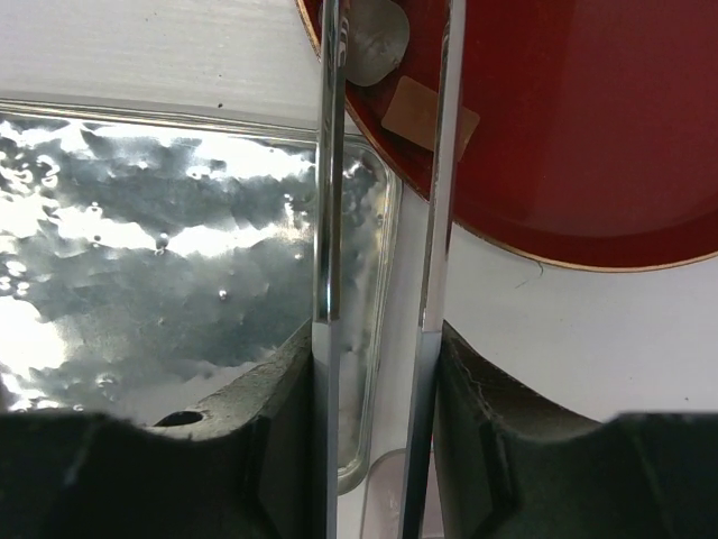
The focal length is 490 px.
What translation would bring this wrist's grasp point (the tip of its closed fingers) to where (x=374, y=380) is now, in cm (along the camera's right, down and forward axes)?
(0.3, 3.9, 9.6)

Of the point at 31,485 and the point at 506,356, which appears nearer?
the point at 31,485

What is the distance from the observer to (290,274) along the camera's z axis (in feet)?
0.736

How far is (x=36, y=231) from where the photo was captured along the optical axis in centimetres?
21.0

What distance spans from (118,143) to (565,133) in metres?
0.193

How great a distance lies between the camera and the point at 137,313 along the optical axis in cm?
22.4

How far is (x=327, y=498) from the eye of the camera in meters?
0.120

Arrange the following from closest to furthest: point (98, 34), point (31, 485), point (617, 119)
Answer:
point (31, 485), point (98, 34), point (617, 119)

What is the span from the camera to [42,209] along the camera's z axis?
0.679 ft

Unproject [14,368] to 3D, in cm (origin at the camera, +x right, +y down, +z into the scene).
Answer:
(-15.8, 4.6, 22.8)

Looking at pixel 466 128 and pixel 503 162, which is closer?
pixel 466 128

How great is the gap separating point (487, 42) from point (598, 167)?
7.9 cm

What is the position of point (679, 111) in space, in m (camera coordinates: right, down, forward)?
(0.149, -0.073, 0.217)

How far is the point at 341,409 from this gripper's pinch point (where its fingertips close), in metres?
0.115

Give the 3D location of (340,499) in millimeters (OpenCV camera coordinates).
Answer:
(-10, 128, 270)

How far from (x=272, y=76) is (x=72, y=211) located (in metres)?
0.101

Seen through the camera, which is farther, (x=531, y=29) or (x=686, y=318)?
(x=686, y=318)

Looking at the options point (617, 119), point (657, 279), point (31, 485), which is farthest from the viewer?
point (657, 279)

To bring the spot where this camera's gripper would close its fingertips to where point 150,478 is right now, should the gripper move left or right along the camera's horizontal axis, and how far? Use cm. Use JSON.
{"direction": "left", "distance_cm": 2.3}

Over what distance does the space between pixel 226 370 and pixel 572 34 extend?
0.218m

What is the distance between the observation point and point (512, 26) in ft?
0.652

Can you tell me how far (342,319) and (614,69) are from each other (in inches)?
6.57

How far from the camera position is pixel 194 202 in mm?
211

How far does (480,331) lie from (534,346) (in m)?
0.032

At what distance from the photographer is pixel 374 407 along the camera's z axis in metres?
0.250

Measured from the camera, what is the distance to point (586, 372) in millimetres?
259

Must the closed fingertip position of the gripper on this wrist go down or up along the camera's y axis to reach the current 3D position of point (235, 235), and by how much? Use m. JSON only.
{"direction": "up", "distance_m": 0.032}
